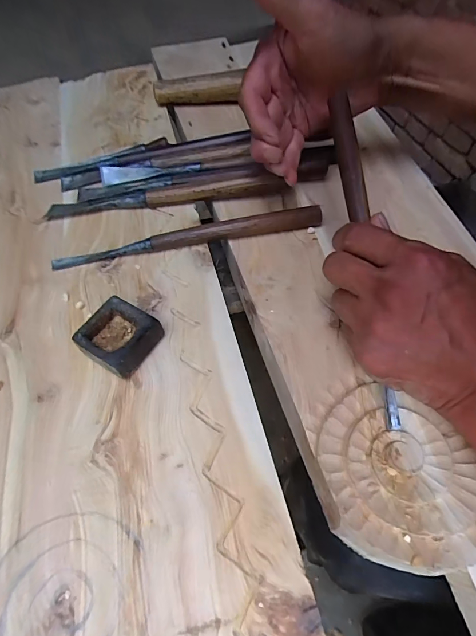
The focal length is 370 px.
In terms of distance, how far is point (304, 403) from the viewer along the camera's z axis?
25.9 centimetres

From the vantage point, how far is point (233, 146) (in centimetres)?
39.8

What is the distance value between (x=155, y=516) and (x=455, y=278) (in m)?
0.227

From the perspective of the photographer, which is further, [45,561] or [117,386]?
[117,386]

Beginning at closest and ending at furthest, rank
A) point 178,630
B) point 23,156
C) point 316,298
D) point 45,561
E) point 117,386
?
1. point 178,630
2. point 45,561
3. point 117,386
4. point 316,298
5. point 23,156

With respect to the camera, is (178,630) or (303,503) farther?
(303,503)

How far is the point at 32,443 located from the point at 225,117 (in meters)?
0.418

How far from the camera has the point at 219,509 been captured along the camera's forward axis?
0.228 meters

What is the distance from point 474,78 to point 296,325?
0.818 ft

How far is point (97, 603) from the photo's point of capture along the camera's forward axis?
0.208m

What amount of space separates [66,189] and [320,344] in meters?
0.320

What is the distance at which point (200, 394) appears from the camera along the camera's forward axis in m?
0.269

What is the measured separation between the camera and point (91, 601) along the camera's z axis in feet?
0.683

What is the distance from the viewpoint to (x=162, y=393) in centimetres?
27.0

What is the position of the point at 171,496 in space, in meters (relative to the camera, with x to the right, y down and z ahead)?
(-0.042, 0.113, 0.234)

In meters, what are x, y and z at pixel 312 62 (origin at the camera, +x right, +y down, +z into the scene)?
(0.059, -0.201, 0.291)

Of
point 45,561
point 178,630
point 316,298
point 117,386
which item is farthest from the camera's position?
point 316,298

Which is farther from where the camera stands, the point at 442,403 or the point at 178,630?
the point at 442,403

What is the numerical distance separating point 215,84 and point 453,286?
15.48 inches

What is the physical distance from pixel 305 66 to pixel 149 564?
370 millimetres

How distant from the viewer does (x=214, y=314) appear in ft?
1.001

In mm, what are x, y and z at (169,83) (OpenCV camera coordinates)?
(-85, -290, 459)

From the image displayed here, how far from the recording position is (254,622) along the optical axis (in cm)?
19.8
